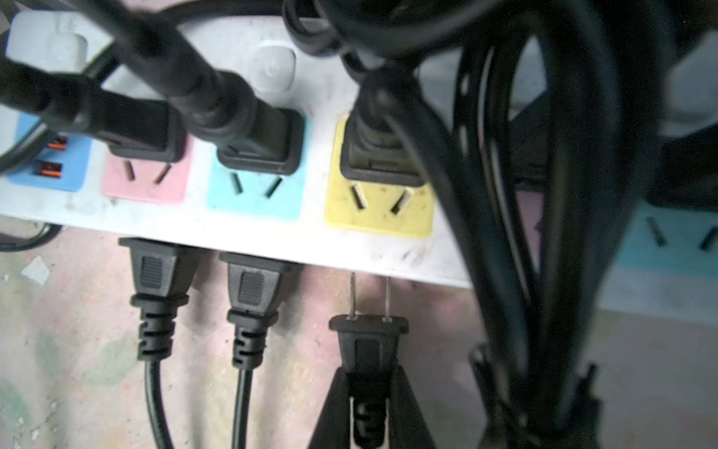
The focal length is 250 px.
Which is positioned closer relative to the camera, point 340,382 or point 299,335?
point 340,382

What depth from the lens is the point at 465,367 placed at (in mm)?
101

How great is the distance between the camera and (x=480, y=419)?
9.9 centimetres

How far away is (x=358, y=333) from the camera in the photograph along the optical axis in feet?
0.271

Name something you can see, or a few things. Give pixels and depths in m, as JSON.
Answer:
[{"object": "black plug", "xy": [367, 341], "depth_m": 0.082}, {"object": "white power strip", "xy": [272, 232], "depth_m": 0.085}, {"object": "yellow socket", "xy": [378, 210], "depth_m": 0.080}]

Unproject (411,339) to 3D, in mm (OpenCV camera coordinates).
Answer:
(21, 42, 105)

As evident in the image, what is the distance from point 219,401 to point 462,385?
0.106 m

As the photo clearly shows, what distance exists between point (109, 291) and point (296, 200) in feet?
0.381

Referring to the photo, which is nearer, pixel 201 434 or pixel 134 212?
pixel 134 212

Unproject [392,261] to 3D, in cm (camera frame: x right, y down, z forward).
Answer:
(1.0, 0.9, 7.9)

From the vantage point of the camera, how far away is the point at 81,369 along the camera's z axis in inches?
4.82

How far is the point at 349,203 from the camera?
81 mm

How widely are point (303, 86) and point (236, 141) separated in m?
0.034

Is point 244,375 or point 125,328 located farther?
point 125,328

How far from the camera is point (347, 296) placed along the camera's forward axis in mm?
109

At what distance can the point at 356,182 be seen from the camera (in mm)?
81

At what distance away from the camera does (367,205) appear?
0.081 meters

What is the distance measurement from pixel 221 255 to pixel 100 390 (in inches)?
4.01
